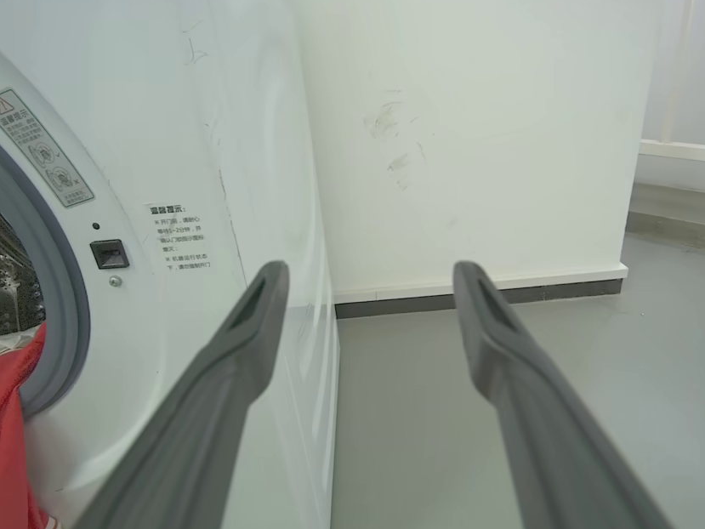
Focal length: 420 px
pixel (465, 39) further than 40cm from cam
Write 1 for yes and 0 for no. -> 1
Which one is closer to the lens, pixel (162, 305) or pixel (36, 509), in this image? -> Pixel (162, 305)
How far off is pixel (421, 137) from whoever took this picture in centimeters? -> 86cm
